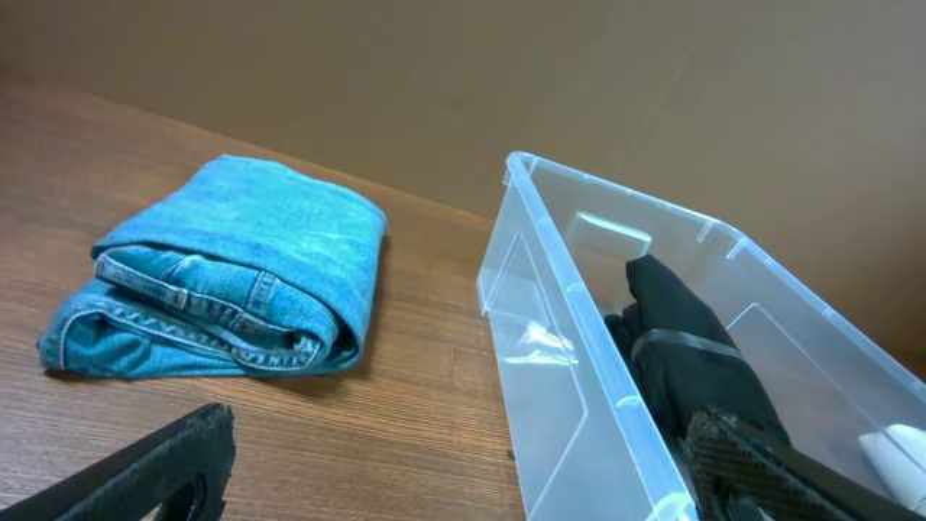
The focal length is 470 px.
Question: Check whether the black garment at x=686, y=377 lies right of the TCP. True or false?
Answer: True.

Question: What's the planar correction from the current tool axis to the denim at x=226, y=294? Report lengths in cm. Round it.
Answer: Left: 14 centimeters, down: 7 centimeters.

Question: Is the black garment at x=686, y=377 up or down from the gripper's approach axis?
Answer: Down.

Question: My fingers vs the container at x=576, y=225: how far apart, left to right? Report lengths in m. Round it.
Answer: Right: 0.11 meters.

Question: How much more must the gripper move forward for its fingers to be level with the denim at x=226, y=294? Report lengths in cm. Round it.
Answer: 17 centimeters.

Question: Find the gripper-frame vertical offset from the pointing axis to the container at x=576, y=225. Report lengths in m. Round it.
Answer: Down: 0.11 meters.

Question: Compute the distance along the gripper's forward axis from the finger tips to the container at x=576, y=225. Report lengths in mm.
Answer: 376 millimeters.

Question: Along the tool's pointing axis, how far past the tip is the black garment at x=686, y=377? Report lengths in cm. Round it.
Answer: 16 centimeters.

